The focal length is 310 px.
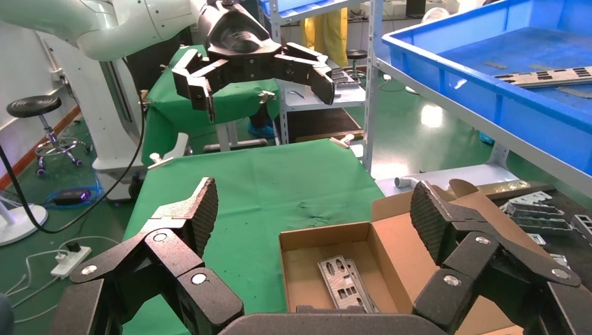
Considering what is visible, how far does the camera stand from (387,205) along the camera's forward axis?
0.567m
